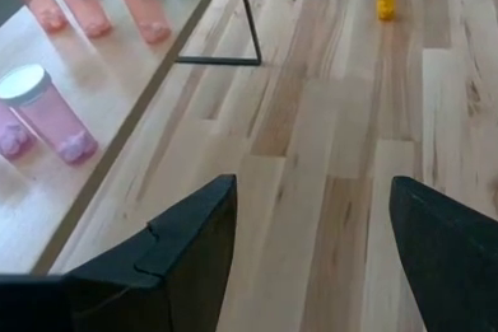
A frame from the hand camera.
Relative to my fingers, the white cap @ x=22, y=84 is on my left.
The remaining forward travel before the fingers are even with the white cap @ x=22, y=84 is 106 mm.
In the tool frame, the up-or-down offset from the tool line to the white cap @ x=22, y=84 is 3 mm up.
